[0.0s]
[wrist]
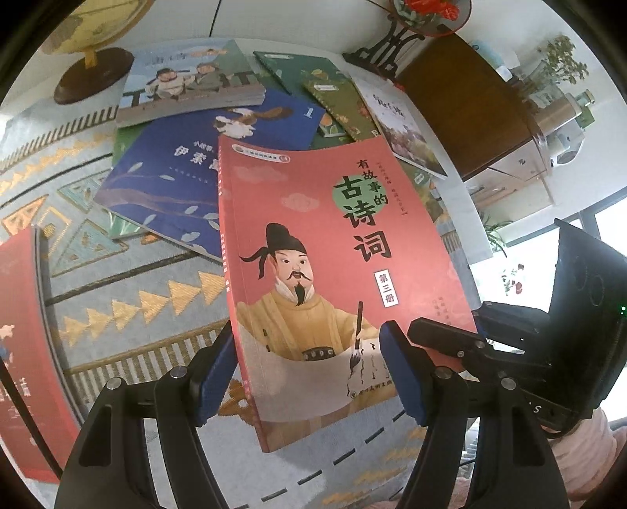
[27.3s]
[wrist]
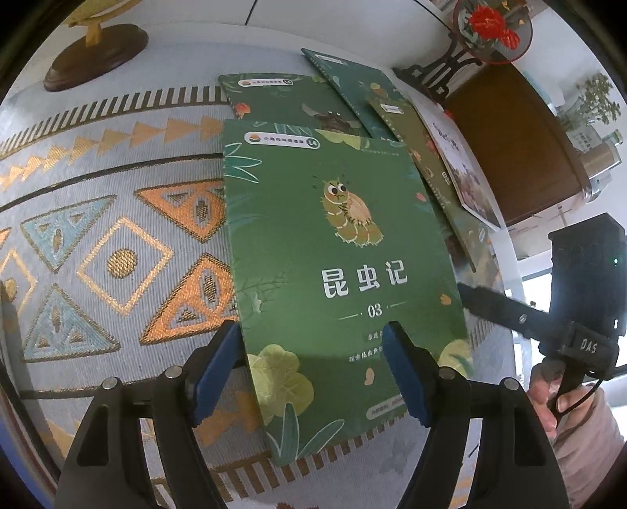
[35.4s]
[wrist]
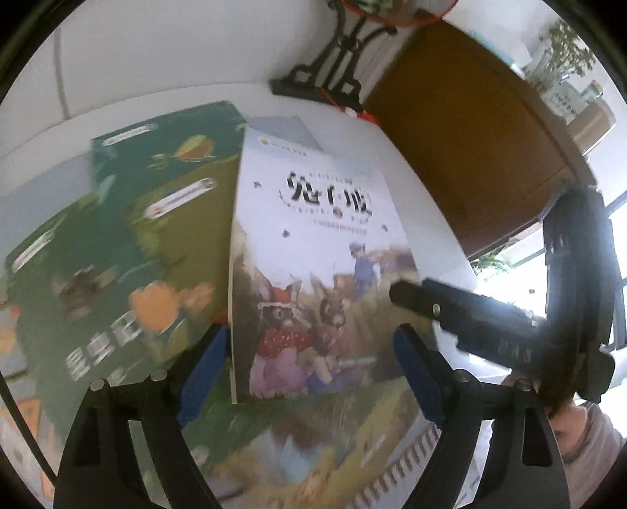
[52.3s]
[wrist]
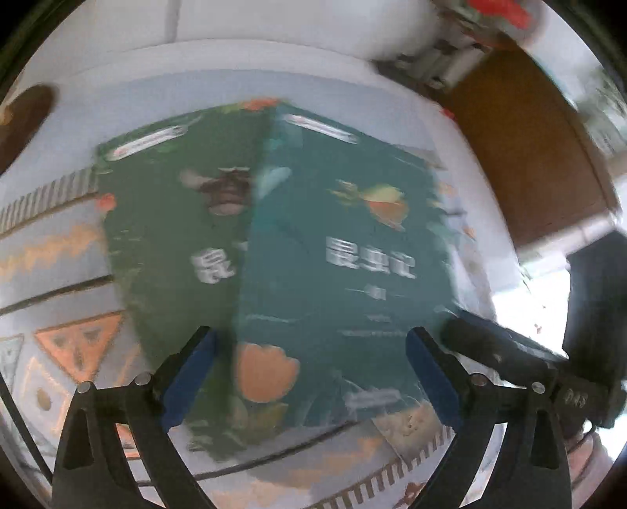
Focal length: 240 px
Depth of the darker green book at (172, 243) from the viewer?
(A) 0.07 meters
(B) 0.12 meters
(B)
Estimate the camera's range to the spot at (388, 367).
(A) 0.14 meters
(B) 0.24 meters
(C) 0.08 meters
(A)
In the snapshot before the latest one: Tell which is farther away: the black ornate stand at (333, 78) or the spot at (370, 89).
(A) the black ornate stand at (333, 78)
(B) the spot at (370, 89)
(B)
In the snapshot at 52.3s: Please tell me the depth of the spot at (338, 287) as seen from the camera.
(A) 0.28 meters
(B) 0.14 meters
(B)
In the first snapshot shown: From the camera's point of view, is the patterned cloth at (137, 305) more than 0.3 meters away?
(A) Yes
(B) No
(B)
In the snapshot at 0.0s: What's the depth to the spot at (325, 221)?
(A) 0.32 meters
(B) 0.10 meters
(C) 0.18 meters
(C)
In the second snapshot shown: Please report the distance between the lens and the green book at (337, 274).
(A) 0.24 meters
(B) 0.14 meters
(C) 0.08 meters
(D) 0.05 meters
(B)
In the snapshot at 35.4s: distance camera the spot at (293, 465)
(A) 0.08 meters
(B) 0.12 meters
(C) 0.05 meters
(B)
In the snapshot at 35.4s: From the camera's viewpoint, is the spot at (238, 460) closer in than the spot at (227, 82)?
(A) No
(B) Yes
(B)
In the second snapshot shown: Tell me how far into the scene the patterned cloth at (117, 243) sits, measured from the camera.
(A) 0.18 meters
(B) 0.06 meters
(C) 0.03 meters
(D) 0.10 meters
(D)
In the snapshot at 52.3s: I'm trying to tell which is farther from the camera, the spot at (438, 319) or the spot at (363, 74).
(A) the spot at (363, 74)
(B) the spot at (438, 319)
(A)
